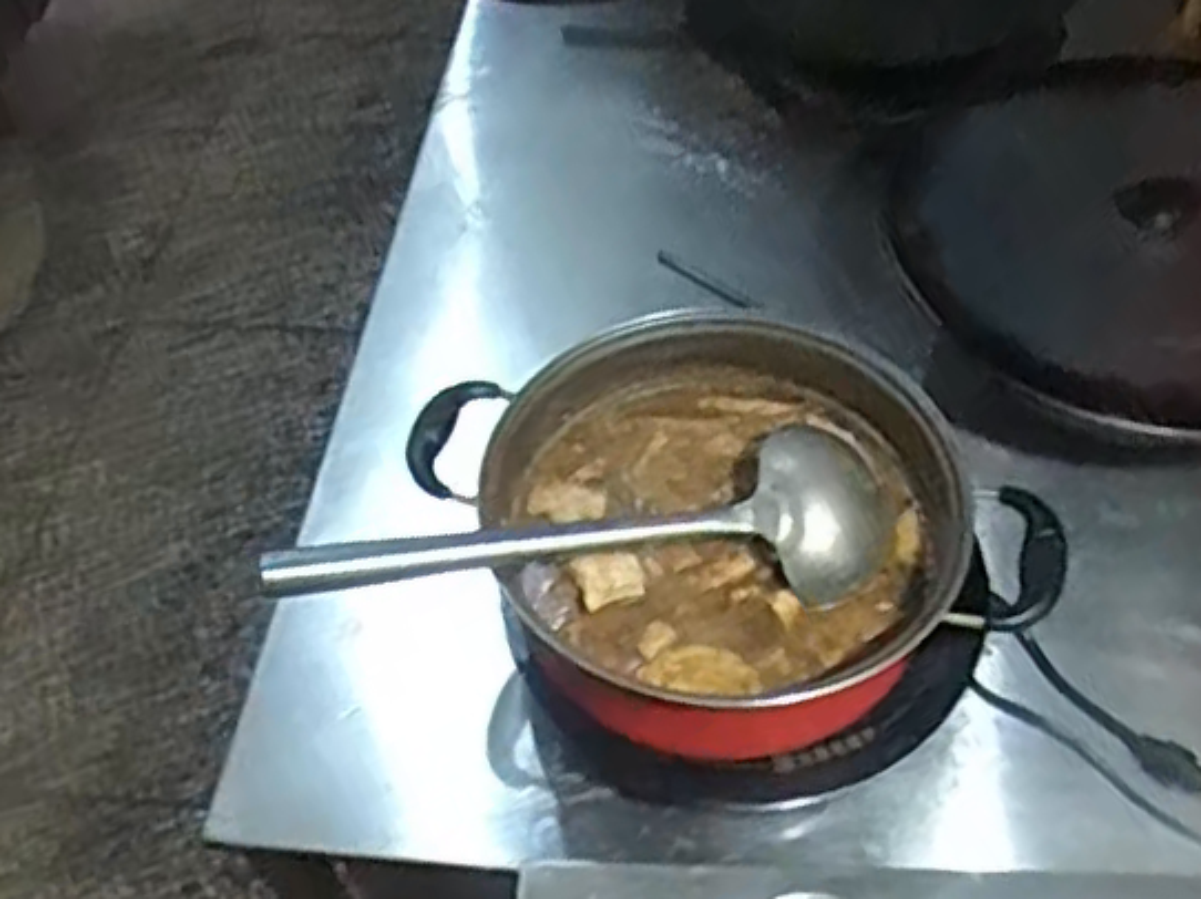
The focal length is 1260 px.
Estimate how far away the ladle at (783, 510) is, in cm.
65.2
